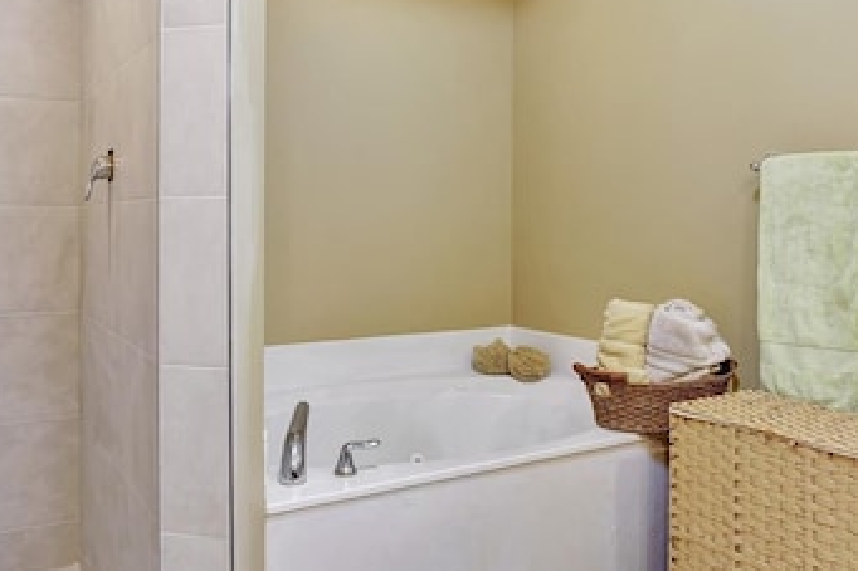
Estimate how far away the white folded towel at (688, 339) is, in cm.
224.0
